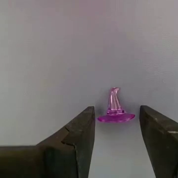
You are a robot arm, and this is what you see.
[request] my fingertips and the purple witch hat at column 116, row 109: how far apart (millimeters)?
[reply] 4 millimeters
